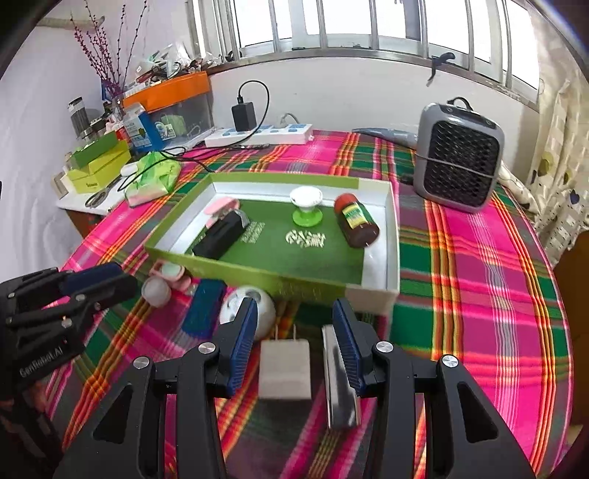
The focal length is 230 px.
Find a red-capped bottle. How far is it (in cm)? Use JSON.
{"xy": [356, 223], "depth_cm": 19.7}
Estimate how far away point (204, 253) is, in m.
0.205
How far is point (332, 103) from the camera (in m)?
0.548
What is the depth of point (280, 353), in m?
0.136
